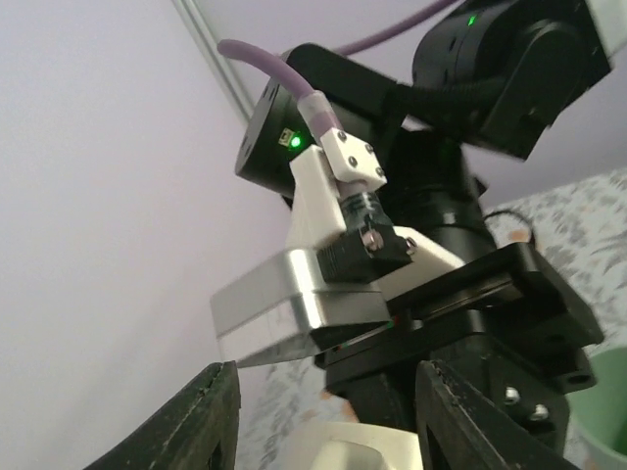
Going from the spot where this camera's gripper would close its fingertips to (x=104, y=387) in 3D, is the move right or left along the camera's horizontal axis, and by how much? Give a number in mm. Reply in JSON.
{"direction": "left", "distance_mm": 205}

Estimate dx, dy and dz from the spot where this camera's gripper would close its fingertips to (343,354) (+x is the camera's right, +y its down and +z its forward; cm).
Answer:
(0.9, 1.4, 7.4)

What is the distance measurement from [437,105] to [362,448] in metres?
0.145

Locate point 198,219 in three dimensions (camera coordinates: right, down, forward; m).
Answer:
(-0.163, -0.021, 0.604)

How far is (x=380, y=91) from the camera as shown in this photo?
193 millimetres

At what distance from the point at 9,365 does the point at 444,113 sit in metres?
0.377

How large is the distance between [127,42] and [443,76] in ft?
1.721

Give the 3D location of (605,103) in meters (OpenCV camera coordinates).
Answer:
(0.472, -0.212, 0.671)

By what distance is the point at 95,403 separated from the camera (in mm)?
396

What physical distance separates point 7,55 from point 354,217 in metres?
0.468

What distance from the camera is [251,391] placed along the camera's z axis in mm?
607

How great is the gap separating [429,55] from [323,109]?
4.70 inches

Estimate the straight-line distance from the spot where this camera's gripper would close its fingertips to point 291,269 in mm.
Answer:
32

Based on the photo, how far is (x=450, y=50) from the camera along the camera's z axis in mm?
203

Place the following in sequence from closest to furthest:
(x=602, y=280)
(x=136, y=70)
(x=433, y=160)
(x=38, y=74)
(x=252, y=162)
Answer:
(x=252, y=162) → (x=433, y=160) → (x=38, y=74) → (x=602, y=280) → (x=136, y=70)

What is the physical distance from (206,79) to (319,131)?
667mm

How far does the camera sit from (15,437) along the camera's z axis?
332 mm

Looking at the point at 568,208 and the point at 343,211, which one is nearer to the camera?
the point at 343,211

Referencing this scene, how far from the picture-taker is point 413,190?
0.652 ft

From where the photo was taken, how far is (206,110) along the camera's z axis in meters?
0.700

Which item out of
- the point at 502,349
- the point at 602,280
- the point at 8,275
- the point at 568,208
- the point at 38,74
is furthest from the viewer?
the point at 568,208

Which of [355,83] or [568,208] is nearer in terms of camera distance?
[355,83]

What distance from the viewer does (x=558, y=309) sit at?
13.9 cm

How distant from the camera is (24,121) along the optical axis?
0.415 m

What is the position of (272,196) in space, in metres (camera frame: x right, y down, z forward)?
(-0.077, -0.073, 0.809)

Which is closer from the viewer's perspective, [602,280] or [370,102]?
[370,102]

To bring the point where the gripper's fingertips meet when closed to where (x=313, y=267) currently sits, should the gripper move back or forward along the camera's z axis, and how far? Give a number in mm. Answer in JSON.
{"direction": "forward", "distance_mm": 19}
